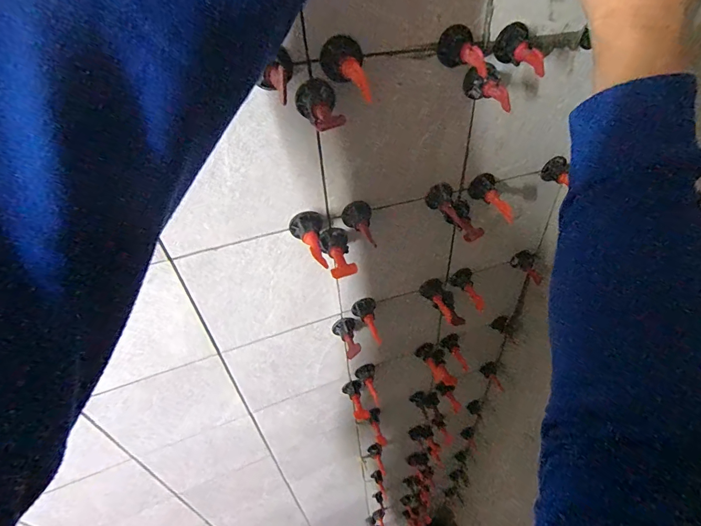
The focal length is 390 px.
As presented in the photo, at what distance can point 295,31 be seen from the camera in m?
0.287

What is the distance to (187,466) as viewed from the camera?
2.027 feet

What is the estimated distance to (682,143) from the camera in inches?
8.18

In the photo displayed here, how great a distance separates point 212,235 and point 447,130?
24.5 centimetres

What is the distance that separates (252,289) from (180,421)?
0.237 meters

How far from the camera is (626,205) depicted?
0.236 meters

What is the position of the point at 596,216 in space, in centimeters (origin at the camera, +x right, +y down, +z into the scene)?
(16.5, -3.1, 24.7)

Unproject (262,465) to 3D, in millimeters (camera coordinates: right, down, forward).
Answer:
(-151, 355, 709)

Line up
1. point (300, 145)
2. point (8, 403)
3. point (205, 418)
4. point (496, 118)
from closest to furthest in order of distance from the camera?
point (8, 403) < point (300, 145) < point (496, 118) < point (205, 418)

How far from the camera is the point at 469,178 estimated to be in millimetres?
427

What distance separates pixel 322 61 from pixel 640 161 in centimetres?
23.4

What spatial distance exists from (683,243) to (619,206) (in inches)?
1.66

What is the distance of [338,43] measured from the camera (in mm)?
301

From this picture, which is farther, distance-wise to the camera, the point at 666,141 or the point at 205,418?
the point at 205,418

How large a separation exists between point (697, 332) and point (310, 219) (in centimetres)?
32.1

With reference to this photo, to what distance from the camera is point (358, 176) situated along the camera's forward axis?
15.23 inches

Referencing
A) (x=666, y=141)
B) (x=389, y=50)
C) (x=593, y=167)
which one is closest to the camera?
(x=666, y=141)

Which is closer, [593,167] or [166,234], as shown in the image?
[593,167]

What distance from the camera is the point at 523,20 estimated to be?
321 mm

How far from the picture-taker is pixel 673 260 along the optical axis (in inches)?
8.72

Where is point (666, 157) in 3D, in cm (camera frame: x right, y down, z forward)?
(18.8, -6.3, 21.5)

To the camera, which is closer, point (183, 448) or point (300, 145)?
point (300, 145)

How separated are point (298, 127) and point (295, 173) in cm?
4.3
